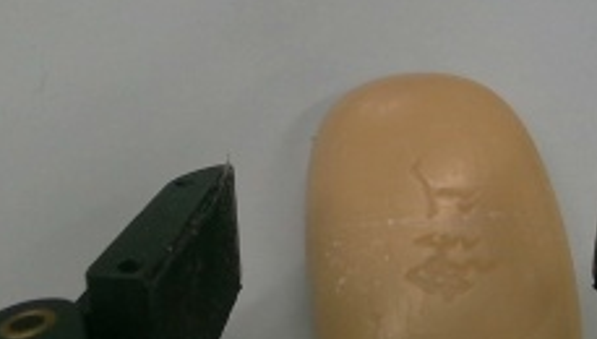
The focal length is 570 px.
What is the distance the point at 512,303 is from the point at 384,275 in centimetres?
2.6

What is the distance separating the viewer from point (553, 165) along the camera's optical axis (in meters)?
0.15

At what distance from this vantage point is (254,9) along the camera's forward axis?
0.18 m

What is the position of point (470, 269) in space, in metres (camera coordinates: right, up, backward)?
(0.035, -0.021, -0.113)

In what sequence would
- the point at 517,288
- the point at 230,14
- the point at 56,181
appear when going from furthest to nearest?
the point at 230,14 > the point at 56,181 > the point at 517,288

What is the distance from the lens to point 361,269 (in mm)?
119

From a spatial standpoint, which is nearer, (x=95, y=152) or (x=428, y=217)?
(x=428, y=217)

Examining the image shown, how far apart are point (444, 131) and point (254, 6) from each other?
82 mm

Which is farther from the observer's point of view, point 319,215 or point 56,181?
point 56,181

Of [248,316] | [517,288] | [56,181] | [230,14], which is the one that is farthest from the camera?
[230,14]

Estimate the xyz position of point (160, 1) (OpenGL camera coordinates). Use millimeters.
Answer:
(-43, 54, -185)

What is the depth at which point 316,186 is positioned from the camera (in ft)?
0.45

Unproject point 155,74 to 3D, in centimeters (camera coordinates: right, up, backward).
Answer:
(-4.2, 2.8, -17.3)

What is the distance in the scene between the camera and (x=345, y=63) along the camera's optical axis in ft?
0.55

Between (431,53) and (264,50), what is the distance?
50 mm

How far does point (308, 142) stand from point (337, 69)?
0.03m

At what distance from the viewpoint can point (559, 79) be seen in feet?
0.52

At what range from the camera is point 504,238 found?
11.6cm

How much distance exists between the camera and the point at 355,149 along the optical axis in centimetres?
13.4

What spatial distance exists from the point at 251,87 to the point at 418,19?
5.6cm

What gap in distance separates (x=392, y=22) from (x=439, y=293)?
9.4 cm

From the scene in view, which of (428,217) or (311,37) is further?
(311,37)

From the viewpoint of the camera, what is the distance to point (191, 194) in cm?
8.8
